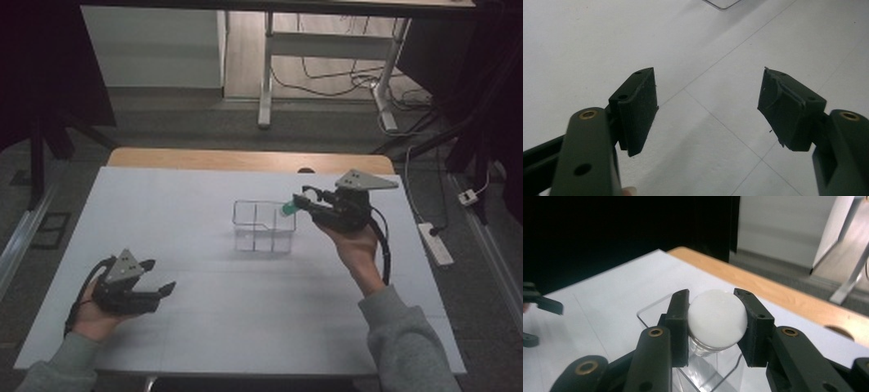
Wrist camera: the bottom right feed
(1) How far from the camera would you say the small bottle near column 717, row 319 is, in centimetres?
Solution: 8.4
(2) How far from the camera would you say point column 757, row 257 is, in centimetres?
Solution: 175.0
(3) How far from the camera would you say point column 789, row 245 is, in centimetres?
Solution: 149.0
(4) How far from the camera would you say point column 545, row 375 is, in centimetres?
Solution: 27.9
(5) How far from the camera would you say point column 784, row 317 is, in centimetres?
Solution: 32.8
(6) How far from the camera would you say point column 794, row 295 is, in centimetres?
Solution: 40.2
